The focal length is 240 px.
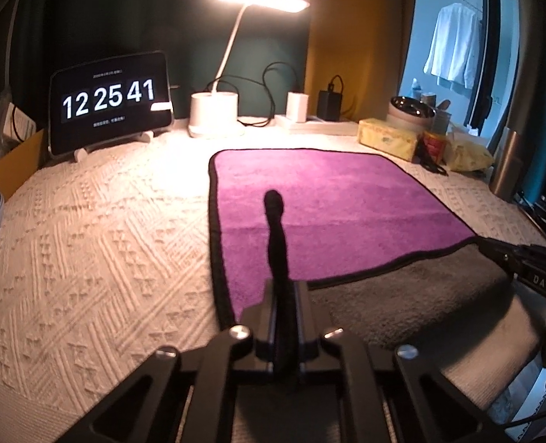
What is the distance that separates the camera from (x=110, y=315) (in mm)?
117

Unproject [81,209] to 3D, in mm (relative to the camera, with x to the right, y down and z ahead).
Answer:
(-208, -14, 197)

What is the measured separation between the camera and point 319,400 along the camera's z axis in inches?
3.65

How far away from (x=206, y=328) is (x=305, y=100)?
432mm

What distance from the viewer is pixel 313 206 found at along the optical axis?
23.1 cm

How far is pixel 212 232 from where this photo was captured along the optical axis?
188mm

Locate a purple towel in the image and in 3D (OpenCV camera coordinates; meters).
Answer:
[324,198], at (0.054, -0.024, 0.246)

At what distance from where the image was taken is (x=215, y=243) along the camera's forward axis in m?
0.177

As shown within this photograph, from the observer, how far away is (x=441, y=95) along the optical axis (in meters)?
1.503

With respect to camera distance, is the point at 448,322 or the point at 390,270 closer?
the point at 448,322

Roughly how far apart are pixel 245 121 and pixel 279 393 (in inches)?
19.22

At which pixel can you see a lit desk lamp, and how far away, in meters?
(215, 112), 0.406 meters

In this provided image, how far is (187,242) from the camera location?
180mm

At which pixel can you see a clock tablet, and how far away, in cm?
(110,101), 32.1 cm

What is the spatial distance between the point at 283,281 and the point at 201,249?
9.3cm

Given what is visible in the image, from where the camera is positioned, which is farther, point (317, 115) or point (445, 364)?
point (317, 115)

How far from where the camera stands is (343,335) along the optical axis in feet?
0.243

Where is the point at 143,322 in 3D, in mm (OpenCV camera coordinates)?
(-78, 60, 119)

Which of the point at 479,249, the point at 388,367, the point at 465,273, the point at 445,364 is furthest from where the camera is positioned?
the point at 479,249

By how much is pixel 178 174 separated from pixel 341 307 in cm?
23.8
